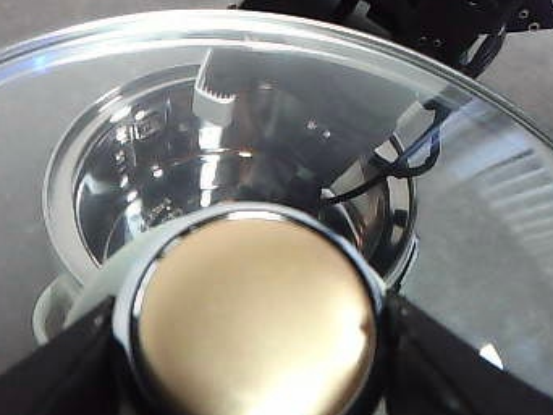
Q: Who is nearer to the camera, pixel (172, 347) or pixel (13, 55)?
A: pixel (172, 347)
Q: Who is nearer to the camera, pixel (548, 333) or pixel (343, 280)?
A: pixel (343, 280)
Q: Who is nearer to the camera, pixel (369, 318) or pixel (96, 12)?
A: pixel (369, 318)
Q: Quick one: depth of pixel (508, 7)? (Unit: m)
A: ~0.334 metres
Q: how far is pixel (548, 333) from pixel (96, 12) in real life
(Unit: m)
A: ~0.546 metres
